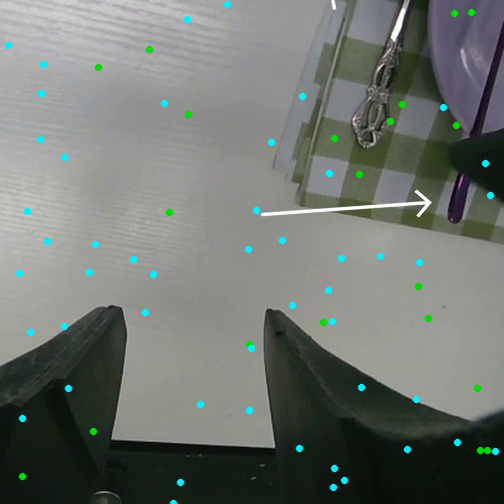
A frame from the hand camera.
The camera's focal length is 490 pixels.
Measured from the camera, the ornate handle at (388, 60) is thirty centimetres away.
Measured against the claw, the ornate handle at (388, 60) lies right.
